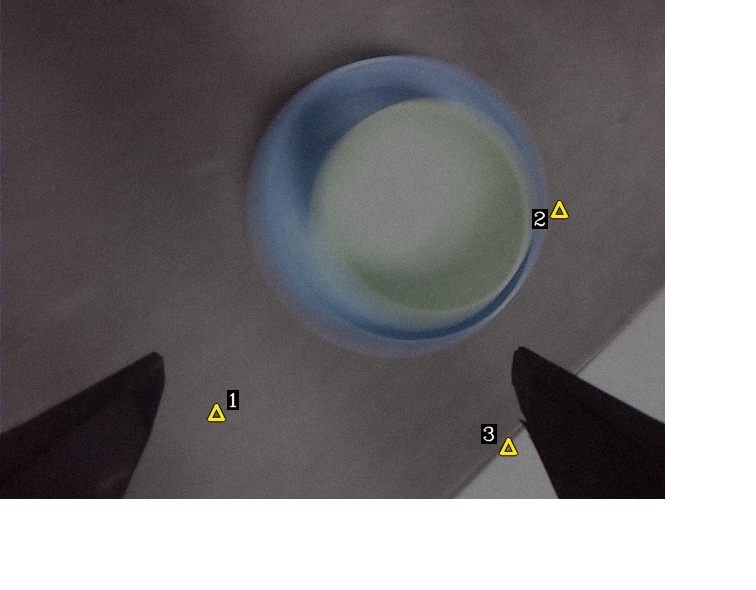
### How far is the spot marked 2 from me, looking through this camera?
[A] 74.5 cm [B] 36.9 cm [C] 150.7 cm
B

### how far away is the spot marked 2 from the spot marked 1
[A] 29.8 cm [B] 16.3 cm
A

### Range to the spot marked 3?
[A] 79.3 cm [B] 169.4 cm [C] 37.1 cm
C

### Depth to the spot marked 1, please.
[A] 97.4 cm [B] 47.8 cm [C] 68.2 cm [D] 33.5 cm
D

